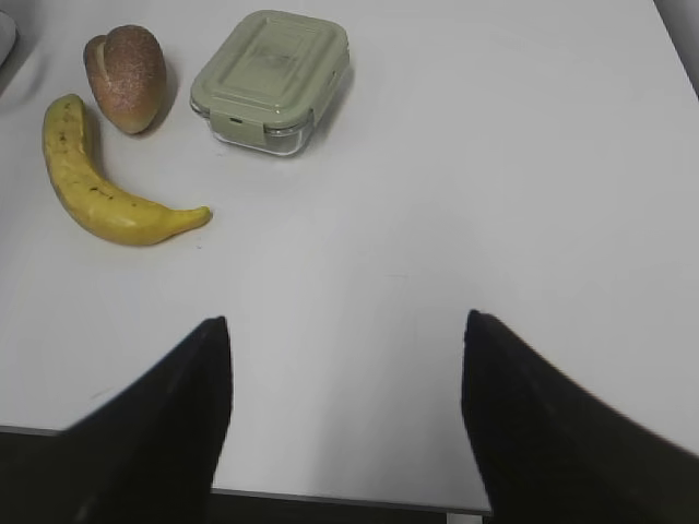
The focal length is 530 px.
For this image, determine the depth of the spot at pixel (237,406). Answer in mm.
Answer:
It's roughly 338 mm from the lens.
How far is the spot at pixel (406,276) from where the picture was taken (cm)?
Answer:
The depth is 39.4 cm.
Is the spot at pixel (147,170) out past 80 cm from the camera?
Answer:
no
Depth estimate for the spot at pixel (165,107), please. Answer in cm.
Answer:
49.5 cm.
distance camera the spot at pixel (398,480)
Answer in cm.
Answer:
I'd say 31.4 cm.
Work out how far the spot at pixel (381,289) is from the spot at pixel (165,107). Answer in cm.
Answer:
I'd say 27.2 cm.
